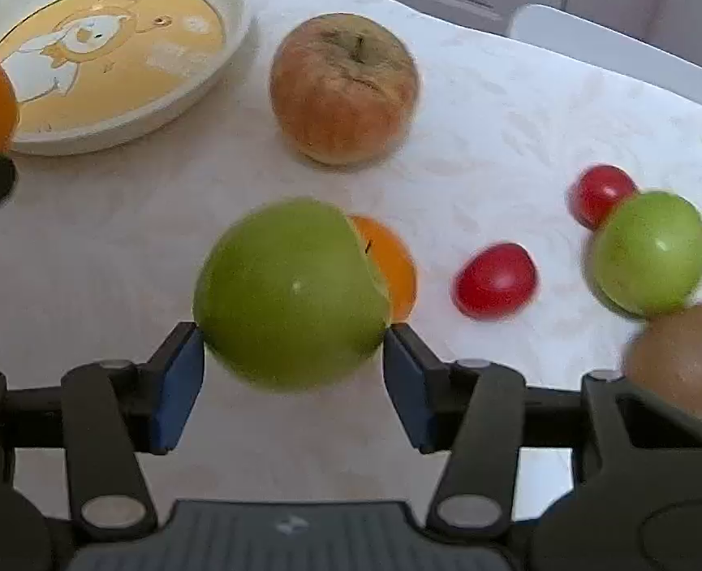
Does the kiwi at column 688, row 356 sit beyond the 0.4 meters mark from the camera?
no
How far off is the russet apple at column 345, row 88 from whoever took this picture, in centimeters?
Roughly 24.7 centimeters from the viewpoint.
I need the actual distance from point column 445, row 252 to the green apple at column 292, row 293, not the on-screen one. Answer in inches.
~6.3 inches
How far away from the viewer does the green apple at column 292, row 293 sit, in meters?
The green apple at column 292, row 293 sits about 0.122 meters away.
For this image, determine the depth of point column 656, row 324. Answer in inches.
Roughly 9.2 inches.
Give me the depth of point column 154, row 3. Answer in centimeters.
Its depth is about 35.7 centimeters.
